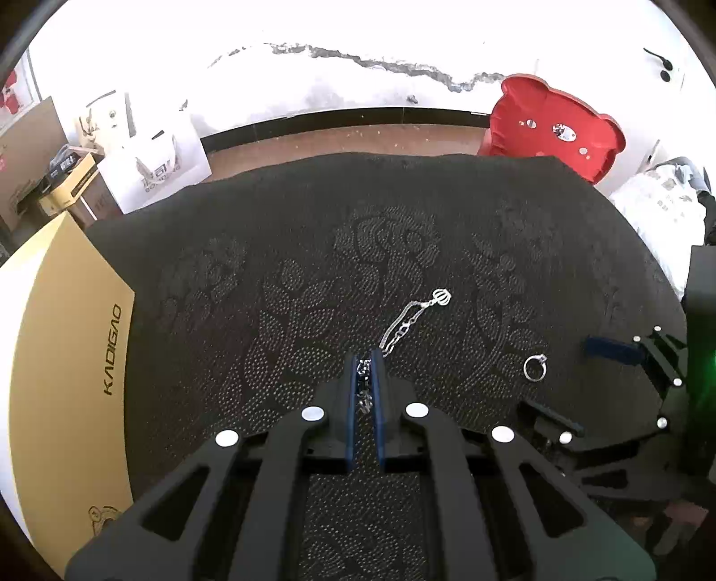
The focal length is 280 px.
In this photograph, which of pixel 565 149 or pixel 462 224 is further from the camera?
pixel 565 149

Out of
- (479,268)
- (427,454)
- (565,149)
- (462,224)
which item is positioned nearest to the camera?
(427,454)

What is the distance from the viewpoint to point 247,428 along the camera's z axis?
0.142 m

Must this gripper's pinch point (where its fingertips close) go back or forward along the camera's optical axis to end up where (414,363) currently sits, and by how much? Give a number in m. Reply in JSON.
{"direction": "forward", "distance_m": 0.037}

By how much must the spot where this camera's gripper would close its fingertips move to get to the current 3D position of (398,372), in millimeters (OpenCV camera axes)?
(25, 16, 34)

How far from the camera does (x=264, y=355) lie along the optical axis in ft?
0.556

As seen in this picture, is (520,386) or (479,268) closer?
(520,386)

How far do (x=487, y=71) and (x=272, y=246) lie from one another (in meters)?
1.693

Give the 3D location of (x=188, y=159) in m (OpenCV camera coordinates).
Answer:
(-0.720, -0.554, 0.895)

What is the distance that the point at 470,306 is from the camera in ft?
0.625

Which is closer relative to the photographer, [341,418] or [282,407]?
[341,418]

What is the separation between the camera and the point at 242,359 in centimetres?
16.7

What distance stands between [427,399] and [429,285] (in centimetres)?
8.4

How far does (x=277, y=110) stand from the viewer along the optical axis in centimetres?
112.2

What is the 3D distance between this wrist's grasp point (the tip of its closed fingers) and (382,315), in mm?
61

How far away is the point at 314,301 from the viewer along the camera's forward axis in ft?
0.629

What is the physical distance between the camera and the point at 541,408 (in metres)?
0.125

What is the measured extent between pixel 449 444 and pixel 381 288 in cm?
14.1

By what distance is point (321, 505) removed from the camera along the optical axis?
4.68 inches

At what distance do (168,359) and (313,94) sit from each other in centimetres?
139.2

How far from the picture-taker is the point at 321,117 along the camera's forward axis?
1.204 m

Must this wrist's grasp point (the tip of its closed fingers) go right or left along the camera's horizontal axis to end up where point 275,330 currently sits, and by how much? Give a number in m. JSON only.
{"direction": "left", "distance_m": 0.056}

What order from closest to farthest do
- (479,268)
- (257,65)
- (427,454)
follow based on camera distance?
(427,454)
(479,268)
(257,65)

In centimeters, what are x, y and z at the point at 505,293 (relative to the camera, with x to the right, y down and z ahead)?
(11.6, 0.3, 19.6)

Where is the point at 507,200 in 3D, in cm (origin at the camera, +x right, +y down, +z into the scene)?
(16.7, -10.2, 26.5)

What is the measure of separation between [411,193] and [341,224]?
3.28 inches

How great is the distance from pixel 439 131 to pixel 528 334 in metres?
1.492
